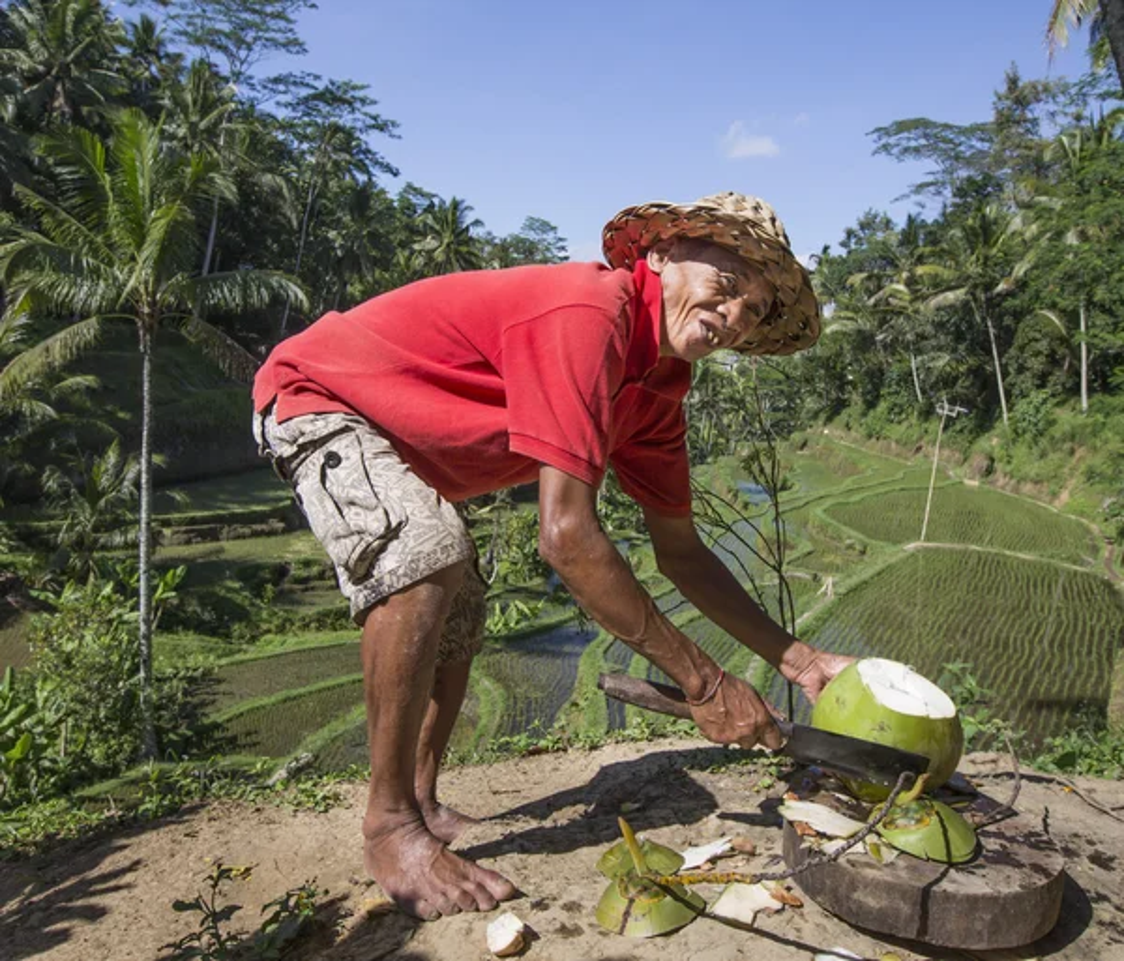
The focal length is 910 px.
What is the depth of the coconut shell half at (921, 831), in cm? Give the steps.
Endpoints: (883, 819), (977, 850)
True span ≈ 18.2 cm
Span in pixels = √((977 - 883)² + (850 - 819)²) = 99 px
Distance from the camera = focal length · true span / span in pixels = 910 · 18.2 / 99 = 167.3 cm
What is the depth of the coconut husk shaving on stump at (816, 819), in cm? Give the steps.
Endpoints: (782, 803), (856, 832)
True span ≈ 15.2 cm
Span in pixels = √((856 - 782)² + (832 - 803)²) = 79 px
Distance from the camera = focal length · true span / span in pixels = 910 · 15.2 / 79 = 175.1 cm
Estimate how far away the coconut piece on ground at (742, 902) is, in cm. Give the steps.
Endpoints: (713, 904), (784, 906)
True span ≈ 13.0 cm
Span in pixels = √((784 - 713)² + (906 - 904)²) = 71 px
Distance from the camera = focal length · true span / span in pixels = 910 · 13.0 / 71 = 166.6 cm
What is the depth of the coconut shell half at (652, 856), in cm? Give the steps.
Endpoints: (597, 863), (683, 859)
True span ≈ 17.5 cm
Span in pixels = √((683 - 597)² + (863 - 859)²) = 86 px
Distance from the camera = focal length · true span / span in pixels = 910 · 17.5 / 86 = 185.2 cm
